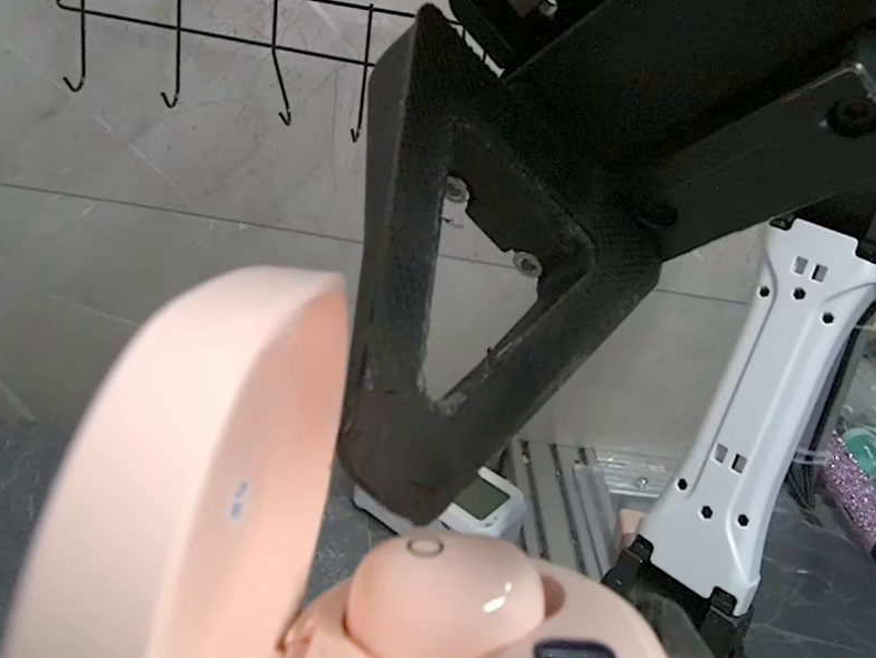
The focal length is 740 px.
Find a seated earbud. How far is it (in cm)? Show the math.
Pixel: (444, 603)
Edge pixels: (345, 601), (547, 601)
Apparent size = 547 - 345 = 202 px
Real size ≈ 2.1 cm
Distance = focal length · real size / apparent size = 740 · 2.1 / 202 = 7.7 cm
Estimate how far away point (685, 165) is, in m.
0.135
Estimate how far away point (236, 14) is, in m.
0.596
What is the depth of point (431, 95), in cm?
12.6
